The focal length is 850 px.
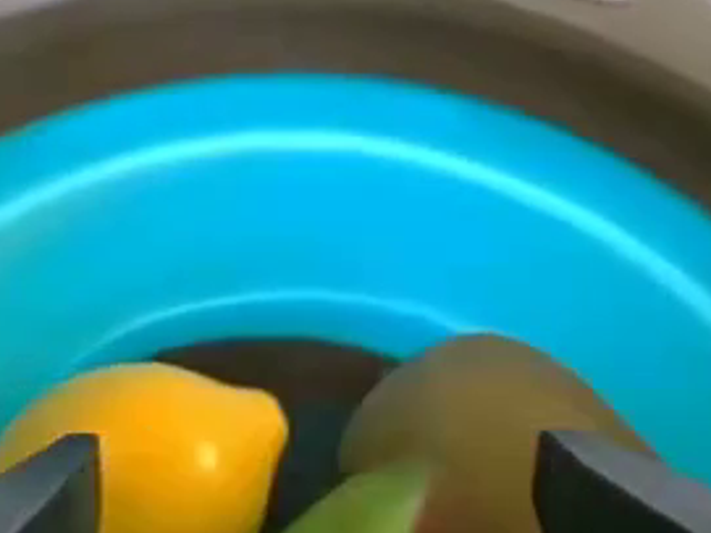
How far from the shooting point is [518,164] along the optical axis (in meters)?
0.153

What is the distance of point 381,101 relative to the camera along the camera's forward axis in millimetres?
145

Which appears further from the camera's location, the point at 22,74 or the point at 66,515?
the point at 22,74

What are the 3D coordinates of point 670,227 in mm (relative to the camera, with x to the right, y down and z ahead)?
(53, -6, 152)

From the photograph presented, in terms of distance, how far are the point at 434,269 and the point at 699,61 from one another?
0.055 metres

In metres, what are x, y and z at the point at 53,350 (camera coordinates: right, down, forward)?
(-0.051, 0.014, 0.137)

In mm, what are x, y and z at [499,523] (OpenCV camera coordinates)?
(22, 40, 133)

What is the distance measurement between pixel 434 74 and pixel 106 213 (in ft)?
0.193

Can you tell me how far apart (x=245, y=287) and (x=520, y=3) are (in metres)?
0.067

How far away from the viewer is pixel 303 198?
0.151 meters

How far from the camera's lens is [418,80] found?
145mm

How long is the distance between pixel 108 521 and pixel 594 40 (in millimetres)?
106

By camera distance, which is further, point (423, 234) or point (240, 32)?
point (423, 234)

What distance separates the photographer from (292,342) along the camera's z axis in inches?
6.57

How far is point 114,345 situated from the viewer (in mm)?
146

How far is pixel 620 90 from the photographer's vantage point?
0.477 ft

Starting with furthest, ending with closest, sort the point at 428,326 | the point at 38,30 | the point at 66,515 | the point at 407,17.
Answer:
the point at 428,326, the point at 407,17, the point at 38,30, the point at 66,515

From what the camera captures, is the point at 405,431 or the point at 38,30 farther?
the point at 405,431

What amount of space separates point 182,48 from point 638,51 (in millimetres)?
73

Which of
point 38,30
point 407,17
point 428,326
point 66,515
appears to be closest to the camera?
point 66,515

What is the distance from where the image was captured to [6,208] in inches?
4.80

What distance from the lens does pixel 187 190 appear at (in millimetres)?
141
